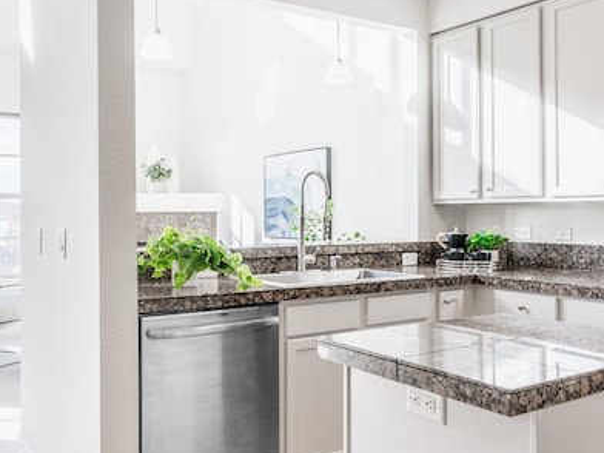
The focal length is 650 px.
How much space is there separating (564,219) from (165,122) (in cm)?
590

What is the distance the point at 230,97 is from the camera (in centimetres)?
717

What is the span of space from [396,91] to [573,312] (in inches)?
89.7

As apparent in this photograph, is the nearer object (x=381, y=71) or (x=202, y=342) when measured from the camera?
(x=202, y=342)

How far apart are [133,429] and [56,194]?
988 millimetres

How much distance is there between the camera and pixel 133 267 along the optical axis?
2229 millimetres

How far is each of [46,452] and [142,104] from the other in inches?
237

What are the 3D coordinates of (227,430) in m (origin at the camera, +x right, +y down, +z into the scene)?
(-0.29, 0.79, 2.52)

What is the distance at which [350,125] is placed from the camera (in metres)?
5.10

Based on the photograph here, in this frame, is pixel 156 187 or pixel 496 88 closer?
pixel 496 88

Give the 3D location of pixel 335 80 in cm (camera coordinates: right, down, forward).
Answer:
(24, -105, 467)

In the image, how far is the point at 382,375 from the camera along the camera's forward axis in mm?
1387

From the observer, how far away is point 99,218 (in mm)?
2145

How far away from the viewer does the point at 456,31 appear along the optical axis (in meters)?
3.82

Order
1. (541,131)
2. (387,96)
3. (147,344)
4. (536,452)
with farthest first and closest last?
1. (387,96)
2. (541,131)
3. (147,344)
4. (536,452)

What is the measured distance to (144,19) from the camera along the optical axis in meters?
7.98

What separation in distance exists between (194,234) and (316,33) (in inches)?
126

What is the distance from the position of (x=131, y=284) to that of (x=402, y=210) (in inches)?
97.5

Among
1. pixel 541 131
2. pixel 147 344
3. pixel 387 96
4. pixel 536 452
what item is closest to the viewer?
pixel 536 452

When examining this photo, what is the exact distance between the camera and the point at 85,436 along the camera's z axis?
2.30m

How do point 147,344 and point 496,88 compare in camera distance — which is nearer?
point 147,344

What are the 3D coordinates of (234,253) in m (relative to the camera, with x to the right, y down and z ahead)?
(-0.32, 0.13, 3.05)

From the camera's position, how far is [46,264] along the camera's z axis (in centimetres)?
276
